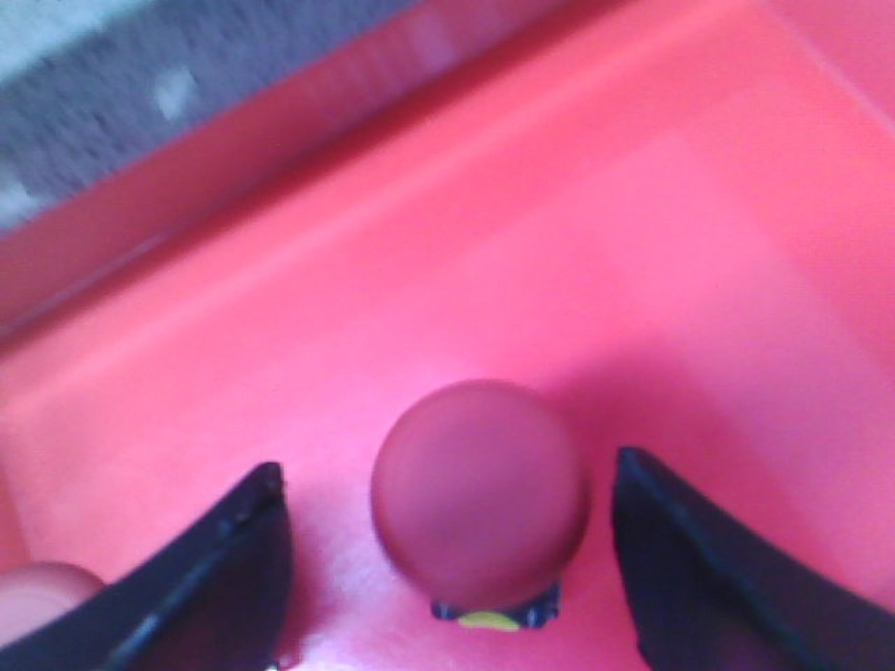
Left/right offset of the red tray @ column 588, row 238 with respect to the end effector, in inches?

1.6 inches to the right

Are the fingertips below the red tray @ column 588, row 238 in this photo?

yes

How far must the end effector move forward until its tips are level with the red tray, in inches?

4.4 inches

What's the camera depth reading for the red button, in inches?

4.7 inches

